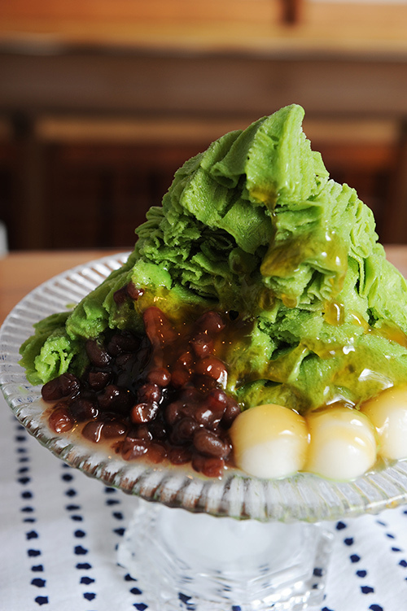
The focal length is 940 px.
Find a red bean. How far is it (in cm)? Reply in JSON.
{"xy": [210, 444], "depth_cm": 32.1}
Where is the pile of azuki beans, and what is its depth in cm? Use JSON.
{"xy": [153, 394], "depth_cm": 33.5}
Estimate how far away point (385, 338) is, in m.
0.361
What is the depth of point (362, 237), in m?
0.364
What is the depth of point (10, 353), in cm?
38.6
